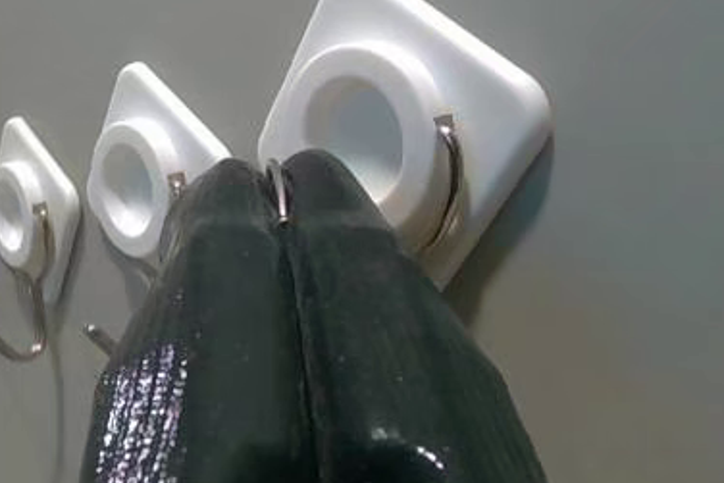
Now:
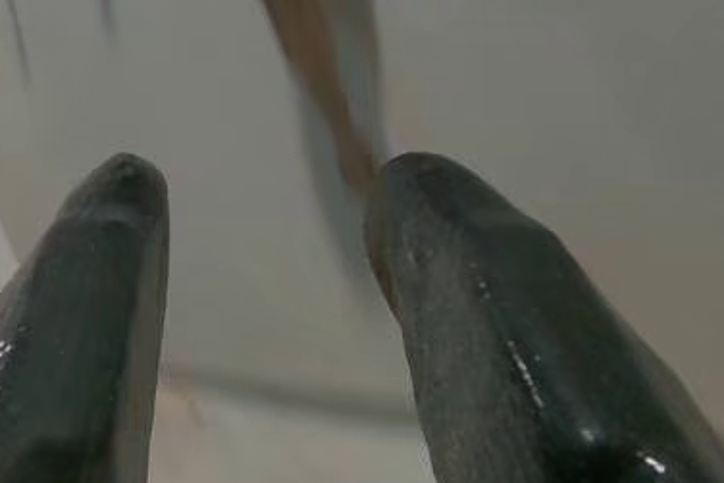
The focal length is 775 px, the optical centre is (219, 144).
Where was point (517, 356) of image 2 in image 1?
on the gripper
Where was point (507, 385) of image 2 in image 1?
on the gripper
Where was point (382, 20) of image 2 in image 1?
out of view
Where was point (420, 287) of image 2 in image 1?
on the gripper
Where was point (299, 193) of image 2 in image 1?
out of view
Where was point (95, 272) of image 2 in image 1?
on the gripper
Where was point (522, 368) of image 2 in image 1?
on the gripper
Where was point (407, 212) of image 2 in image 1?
on the gripper
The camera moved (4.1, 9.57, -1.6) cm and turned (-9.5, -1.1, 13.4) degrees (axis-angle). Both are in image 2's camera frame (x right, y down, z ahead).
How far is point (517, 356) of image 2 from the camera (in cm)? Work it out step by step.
Same point in image 1: it moves with the camera, so can't triangulate
Estimated depth ≈ 6.2 cm
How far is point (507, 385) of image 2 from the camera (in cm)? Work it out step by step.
Same point in image 1: it moves with the camera, so can't triangulate
Estimated depth ≈ 6.2 cm
